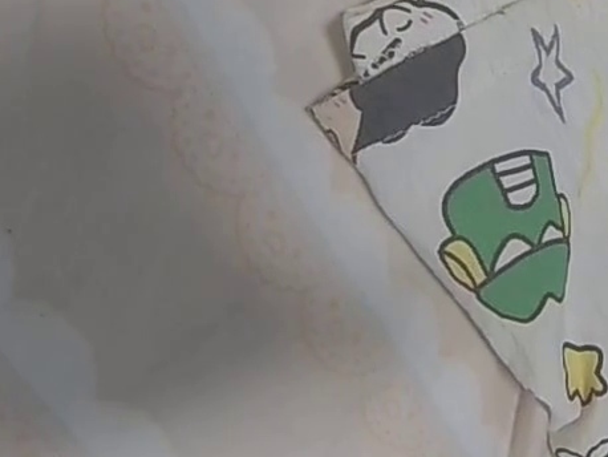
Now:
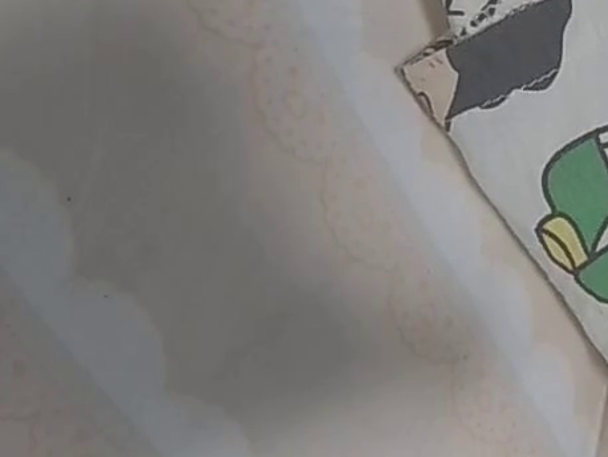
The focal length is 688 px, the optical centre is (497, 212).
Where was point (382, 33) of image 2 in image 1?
[294, 76]
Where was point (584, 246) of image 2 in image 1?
[483, 266]
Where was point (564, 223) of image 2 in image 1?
[463, 246]
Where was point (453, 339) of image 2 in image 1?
[361, 353]
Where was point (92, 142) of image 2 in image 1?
[30, 181]
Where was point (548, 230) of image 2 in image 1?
[450, 252]
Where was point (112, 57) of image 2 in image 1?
[47, 106]
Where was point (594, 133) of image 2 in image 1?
[490, 163]
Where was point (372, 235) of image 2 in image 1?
[283, 260]
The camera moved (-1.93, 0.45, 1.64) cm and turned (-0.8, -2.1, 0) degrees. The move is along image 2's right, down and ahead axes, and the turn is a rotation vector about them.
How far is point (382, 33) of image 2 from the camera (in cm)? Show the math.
Match in image 1: (294, 76)
Lens distortion: too large to triangulate
Depth ≈ 15.5 cm
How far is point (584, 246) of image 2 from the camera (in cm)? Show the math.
Match in image 1: (483, 266)
Lens distortion: small
With the camera's turn undone = (483, 266) rotated by (0.8, 2.1, 0) degrees = (508, 256)
Disparity in x = 508 − 584 = -76 px
Pixels from centre = 508 − 497 = 11 px
Depth = (focal length × move right − pixels from centre × move ahead) / disparity = (688 × (-1.93) − 11 × 1.64) / (-76) = (-1327.84 − 18.04) / (-76) = -1345.88 / (-76) = 17.7 cm
